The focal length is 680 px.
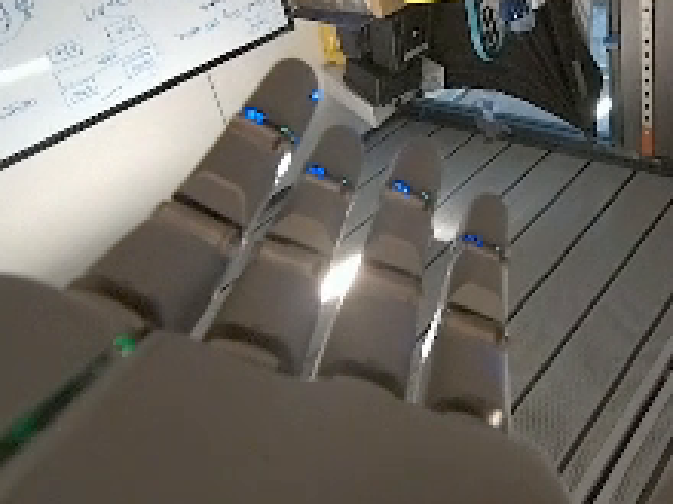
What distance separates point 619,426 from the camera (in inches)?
61.77

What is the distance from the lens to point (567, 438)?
160.1 centimetres

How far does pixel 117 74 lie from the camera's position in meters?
1.904

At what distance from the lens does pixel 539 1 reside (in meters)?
1.844

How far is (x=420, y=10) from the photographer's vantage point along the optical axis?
230.9 cm

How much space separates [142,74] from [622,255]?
1446 millimetres

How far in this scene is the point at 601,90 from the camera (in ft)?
7.042

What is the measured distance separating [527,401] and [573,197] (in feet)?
2.686

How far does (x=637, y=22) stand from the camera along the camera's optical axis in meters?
1.933

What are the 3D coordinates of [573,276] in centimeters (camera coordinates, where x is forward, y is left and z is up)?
(197.0, -73.0, -7.0)

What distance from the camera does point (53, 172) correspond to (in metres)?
2.153

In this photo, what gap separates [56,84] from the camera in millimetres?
1832

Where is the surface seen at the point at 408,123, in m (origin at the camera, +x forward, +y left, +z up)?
(2.915, -0.329, 0.518)

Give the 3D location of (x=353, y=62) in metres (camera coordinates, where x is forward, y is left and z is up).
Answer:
(2.498, -0.081, 0.645)
